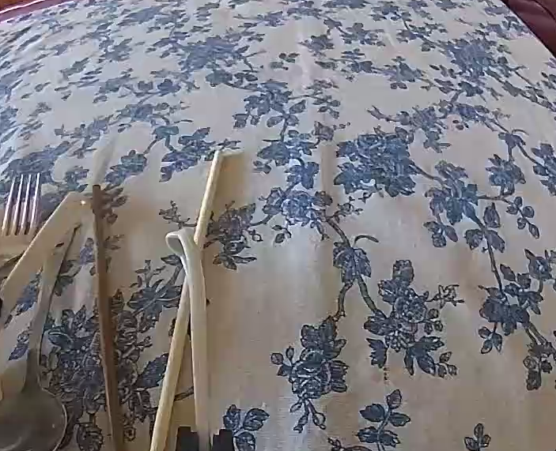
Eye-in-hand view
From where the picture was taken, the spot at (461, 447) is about 16 centimetres away.
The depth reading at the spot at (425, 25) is 45 centimetres.
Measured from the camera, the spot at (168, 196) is 27 centimetres away.
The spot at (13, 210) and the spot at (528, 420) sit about 30 centimetres from each other.
